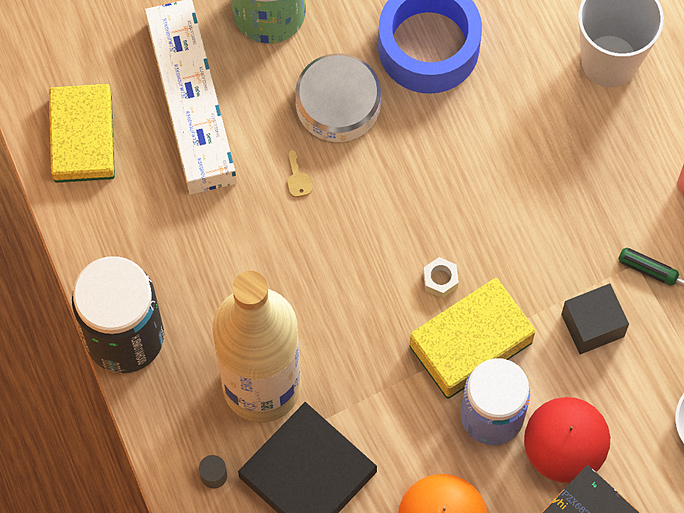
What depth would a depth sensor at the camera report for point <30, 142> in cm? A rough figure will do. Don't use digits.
two hundred forty-four centimetres
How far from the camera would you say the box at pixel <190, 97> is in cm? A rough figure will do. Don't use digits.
two hundred forty-two centimetres
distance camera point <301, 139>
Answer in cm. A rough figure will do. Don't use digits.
two hundred forty-four centimetres
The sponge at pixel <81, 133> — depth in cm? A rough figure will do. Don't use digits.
two hundred forty-two centimetres
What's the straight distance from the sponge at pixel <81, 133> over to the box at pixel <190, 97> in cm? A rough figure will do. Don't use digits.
eleven centimetres
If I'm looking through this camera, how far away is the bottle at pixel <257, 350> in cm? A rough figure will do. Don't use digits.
two hundred fifteen centimetres
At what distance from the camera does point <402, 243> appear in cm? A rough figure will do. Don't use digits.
two hundred forty-one centimetres
